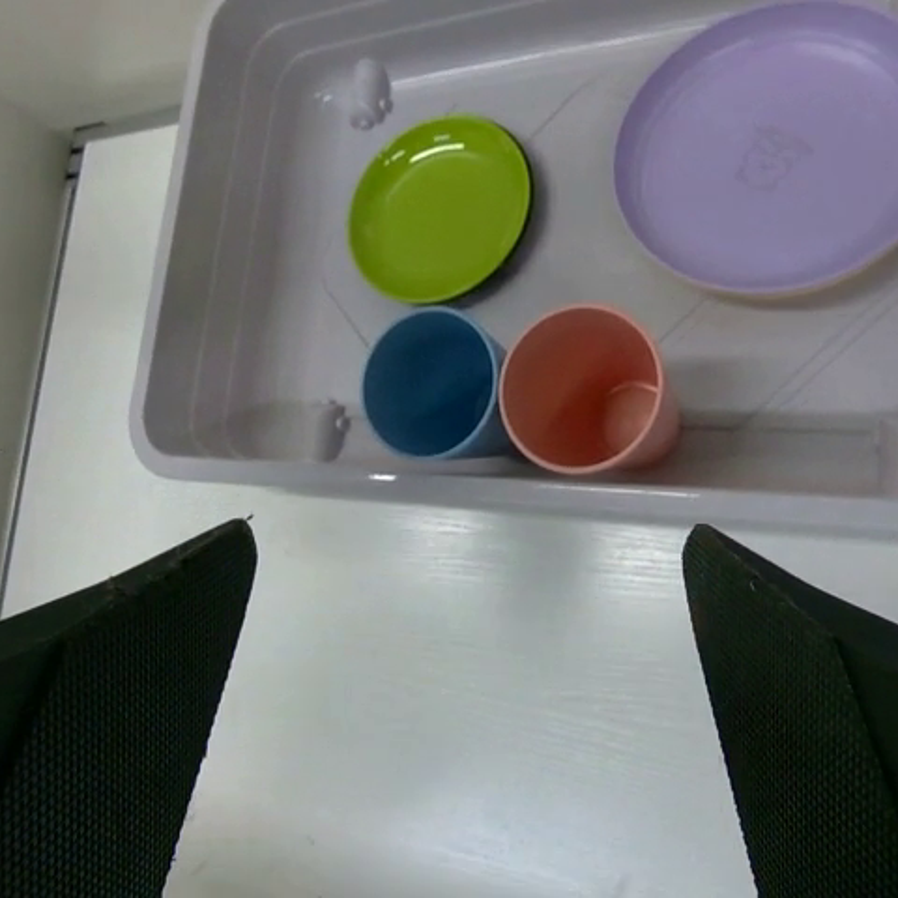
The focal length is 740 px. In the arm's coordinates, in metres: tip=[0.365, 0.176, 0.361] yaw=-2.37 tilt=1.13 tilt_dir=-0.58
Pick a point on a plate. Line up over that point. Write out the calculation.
Plate: pixel (788, 144)
Going straight down, the gripper lands at: (719, 580)
Offset right in the picture ≈ 0.061 m
Offset up in the picture ≈ 0.271 m
Picture right, in the arm's axes = (cos(yaw), sin(yaw)) = (cos(-2.37), sin(-2.37)) = (-0.717, -0.697)
Picture up, in the arm's axes = (-sin(yaw), cos(yaw)) = (0.697, -0.717)
Move = offset right × picture right + offset up × picture up = 0.061 × (-0.717, -0.697) + 0.271 × (0.697, -0.717) = (0.145, -0.237) m
New position = tip + move = (0.365, 0.176) + (0.145, -0.237) = (0.510, -0.061) m
Length of the move = √(0.145² + (-0.237)²) = 0.278 m
Lined up before the move (within 0.02 m)? 0.278 ≥ 0.02, so no
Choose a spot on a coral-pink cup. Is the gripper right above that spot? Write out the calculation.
Coral-pink cup: pixel (588, 406)
Going straight down, the gripper lands at: (719, 580)
Offset right in the picture ≈ -0.069 m
Offset up in the picture ≈ 0.108 m
Picture right, in the arm's axes = (cos(yaw), sin(yaw)) = (cos(-2.37), sin(-2.37)) = (-0.717, -0.697)
Picture up, in the arm's axes = (-sin(yaw), cos(yaw)) = (0.697, -0.717)
Move = offset right × picture right + offset up × picture up = -0.069 × (-0.717, -0.697) + 0.108 × (0.697, -0.717) = (0.125, -0.029) m
New position = tip + move = (0.365, 0.176) + (0.125, -0.029) = (0.490, 0.147) m
Length of the move = √(0.125² + (-0.029)²) = 0.128 m
Lined up (within 0.02 m)? 0.128 ≥ 0.02, so no
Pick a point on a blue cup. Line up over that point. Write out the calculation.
Blue cup: pixel (431, 378)
Going straight down, the gripper lands at: (719, 580)
Offset right in the picture ≈ -0.154 m
Offset up in the picture ≈ 0.122 m
Picture right, in the arm's axes = (cos(yaw), sin(yaw)) = (cos(-2.37), sin(-2.37)) = (-0.717, -0.697)
Picture up, in the arm's axes = (-sin(yaw), cos(yaw)) = (0.697, -0.717)
Move = offset right × picture right + offset up × picture up = -0.154 × (-0.717, -0.697) + 0.122 × (0.697, -0.717) = (0.195, 0.020) m
New position = tip + move = (0.365, 0.176) + (0.195, 0.020) = (0.560, 0.196) m
Length of the move = √(0.195² + 0.020²) = 0.196 m
Lined up before the move (within 0.02 m)? 0.196 ≥ 0.02, so no
